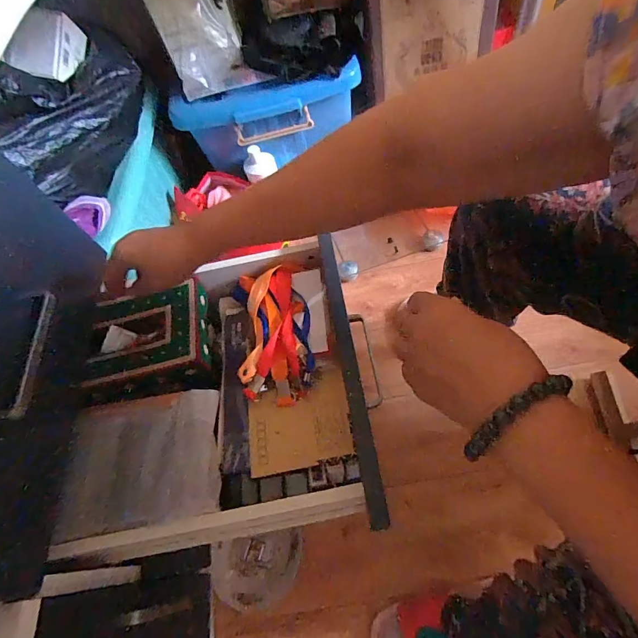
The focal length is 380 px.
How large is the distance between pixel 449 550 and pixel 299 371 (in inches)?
18.15

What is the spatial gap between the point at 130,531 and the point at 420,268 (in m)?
0.774

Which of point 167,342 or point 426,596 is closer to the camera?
point 167,342

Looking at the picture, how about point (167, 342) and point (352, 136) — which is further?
point (167, 342)

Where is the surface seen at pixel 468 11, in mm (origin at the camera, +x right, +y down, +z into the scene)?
(323, -663, 768)

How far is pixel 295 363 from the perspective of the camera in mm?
462

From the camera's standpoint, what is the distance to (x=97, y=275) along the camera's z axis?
0.526m

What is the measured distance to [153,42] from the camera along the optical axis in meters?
0.734

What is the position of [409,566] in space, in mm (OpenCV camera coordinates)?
(157, 420, 666)

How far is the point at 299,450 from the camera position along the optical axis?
17.21 inches

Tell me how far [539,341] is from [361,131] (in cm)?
66.8

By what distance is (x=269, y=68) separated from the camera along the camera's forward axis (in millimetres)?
798

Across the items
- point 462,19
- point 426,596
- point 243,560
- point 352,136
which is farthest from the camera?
point 462,19

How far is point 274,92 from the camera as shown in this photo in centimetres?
79.4

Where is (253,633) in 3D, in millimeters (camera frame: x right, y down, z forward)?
(-103, 504, 649)

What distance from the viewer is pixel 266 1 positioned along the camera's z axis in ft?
2.376

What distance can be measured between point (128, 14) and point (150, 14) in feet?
0.128

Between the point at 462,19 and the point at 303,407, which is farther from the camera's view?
the point at 462,19

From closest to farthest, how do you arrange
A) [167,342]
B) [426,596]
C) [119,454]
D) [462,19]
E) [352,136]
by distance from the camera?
1. [352,136]
2. [119,454]
3. [167,342]
4. [426,596]
5. [462,19]

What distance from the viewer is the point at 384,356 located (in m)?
0.857

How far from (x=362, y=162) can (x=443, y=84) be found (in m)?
0.095

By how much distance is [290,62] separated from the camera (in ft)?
2.575

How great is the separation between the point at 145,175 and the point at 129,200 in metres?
0.082
